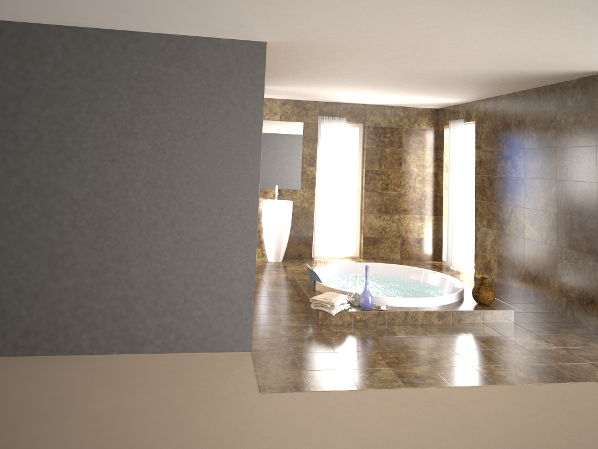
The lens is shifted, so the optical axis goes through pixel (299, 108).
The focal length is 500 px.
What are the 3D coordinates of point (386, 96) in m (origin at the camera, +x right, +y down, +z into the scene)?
(1.27, -0.17, 7.28)

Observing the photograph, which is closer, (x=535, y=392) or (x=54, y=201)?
(x=535, y=392)

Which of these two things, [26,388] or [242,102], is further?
[242,102]

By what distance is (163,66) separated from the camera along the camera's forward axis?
4.09 metres

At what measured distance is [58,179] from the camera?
3876 mm

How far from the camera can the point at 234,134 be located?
4.13 metres

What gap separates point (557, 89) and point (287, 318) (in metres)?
3.81

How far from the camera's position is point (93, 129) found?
395cm

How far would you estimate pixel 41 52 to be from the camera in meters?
3.94

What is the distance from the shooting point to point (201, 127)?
4.10 metres

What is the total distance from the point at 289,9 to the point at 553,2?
159cm

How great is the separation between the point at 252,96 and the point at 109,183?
4.32 ft

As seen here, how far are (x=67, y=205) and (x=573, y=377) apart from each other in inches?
158

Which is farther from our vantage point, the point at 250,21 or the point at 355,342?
the point at 355,342

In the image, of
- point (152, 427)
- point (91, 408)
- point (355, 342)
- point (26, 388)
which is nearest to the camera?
point (152, 427)

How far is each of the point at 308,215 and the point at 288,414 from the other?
498 cm

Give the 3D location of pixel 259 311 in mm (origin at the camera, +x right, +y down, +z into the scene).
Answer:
(-394, 2033, 5045)

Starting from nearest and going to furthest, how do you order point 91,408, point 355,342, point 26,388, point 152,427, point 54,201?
point 152,427
point 91,408
point 26,388
point 54,201
point 355,342

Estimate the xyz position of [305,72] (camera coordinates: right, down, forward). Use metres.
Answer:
(0.08, -0.40, 5.65)

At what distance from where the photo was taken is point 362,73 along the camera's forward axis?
5572mm

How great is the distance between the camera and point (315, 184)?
26.5 ft

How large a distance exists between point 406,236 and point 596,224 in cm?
363

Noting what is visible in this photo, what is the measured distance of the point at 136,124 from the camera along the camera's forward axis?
401 cm
